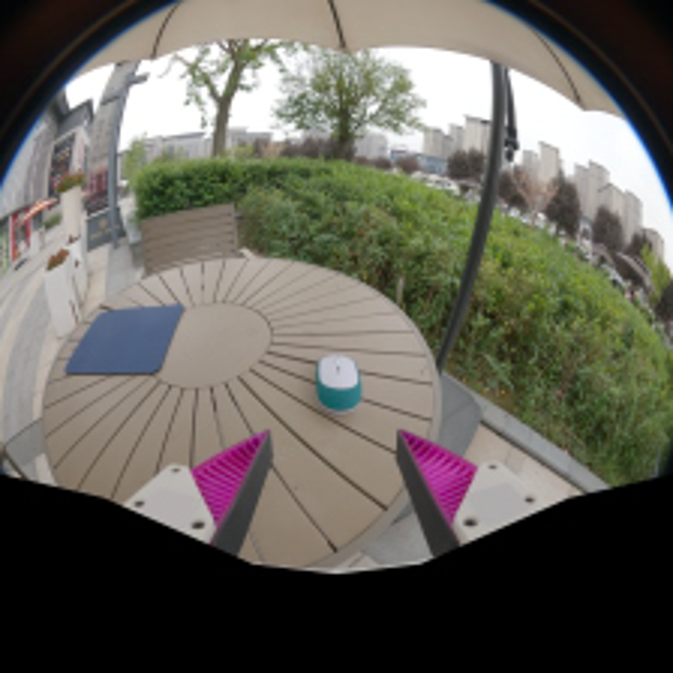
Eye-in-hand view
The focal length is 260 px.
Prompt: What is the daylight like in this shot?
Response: It's soft and even, with a pale, overcast-looking sky.

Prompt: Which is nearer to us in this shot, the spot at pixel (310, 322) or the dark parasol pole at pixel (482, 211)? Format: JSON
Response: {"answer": "spot at pixel (310, 322)"}

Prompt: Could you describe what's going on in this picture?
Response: A gripper with two magenta-lined fingers reaches over a round slatted table outdoors. On the table are a flat dark blue mat and a small rounded object in white and teal. Behind it are leafy bushes, trees and a row of city buildings.

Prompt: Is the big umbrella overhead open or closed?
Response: It's open.

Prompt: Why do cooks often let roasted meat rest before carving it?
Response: Resting helps the meat hold on to more of its juices when it's cut.

